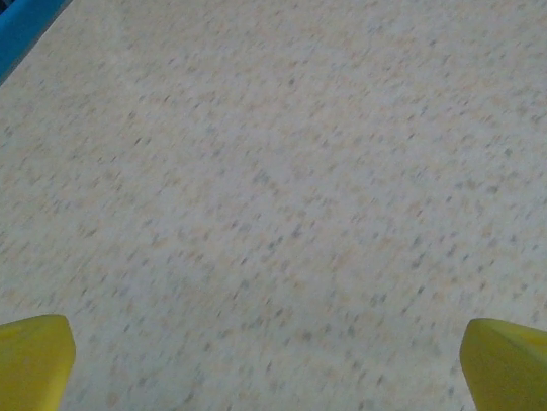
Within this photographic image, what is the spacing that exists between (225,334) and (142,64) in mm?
210

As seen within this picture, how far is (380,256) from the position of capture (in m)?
0.174

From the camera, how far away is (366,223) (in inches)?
7.25

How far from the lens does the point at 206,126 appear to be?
0.767 ft

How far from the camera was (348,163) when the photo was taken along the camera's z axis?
205mm

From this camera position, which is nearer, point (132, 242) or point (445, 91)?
point (132, 242)

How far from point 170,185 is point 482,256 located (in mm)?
153

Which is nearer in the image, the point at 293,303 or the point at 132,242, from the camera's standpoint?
the point at 293,303

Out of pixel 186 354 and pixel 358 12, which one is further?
pixel 358 12

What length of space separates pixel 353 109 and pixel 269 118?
4.9cm

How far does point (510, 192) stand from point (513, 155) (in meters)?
0.024

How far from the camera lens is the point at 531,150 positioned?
197mm

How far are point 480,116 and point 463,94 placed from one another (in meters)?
0.019

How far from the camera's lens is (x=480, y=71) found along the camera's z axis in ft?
0.764

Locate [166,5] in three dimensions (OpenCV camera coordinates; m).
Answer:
(-0.091, -0.170, 0.326)

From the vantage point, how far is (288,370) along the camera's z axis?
152 millimetres

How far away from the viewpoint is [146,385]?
15.4 cm

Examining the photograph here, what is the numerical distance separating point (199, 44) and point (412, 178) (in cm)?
18.5

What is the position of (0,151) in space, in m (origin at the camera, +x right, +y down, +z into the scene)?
(-0.176, -0.035, 0.244)

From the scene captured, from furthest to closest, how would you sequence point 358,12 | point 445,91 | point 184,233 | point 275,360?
point 358,12 > point 445,91 > point 184,233 > point 275,360

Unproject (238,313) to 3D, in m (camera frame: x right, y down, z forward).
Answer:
(-0.015, 0.045, 0.167)

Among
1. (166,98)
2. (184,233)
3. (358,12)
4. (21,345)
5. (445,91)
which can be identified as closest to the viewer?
(21,345)

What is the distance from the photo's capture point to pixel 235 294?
0.564ft
